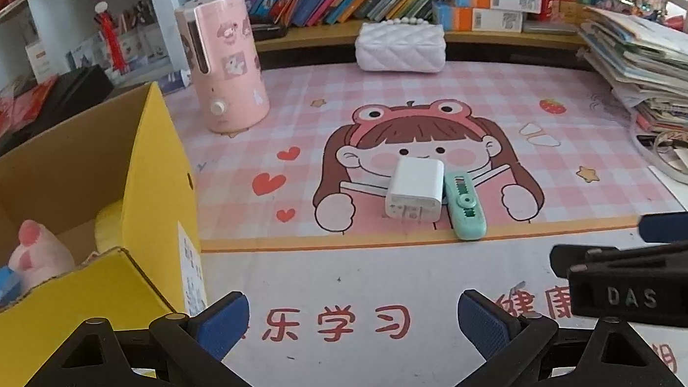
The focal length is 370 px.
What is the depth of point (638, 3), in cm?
42.1
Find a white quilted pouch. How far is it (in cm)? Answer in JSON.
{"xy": [400, 46], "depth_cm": 45.2}
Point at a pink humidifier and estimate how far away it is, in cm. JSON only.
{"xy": [226, 60], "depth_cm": 35.9}
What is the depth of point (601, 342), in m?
0.07
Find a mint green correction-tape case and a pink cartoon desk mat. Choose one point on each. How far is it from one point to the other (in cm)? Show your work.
Mint green correction-tape case: pixel (465, 208), depth ≈ 27.6 cm
Pink cartoon desk mat: pixel (575, 143), depth ≈ 35.2 cm
Difference in the image plane ≈ 17.5 cm
Depth difference = 35.2 - 27.6 = 7.6 cm
Distance = sqrt(difference in the image plane^2 + depth difference^2) = sqrt(17.5^2 + 7.6^2) = 19.1 cm
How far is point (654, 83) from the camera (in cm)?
32.5
